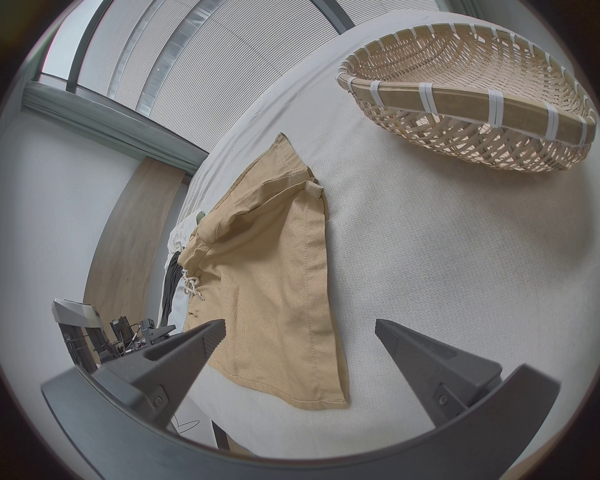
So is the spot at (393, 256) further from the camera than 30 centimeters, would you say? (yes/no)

no

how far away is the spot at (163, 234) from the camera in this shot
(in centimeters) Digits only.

93.0

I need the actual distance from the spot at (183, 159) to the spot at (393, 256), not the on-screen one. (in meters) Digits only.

1.555

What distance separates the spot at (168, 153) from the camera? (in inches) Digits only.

38.3

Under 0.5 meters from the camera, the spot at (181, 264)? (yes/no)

yes

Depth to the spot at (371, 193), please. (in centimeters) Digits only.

14.6

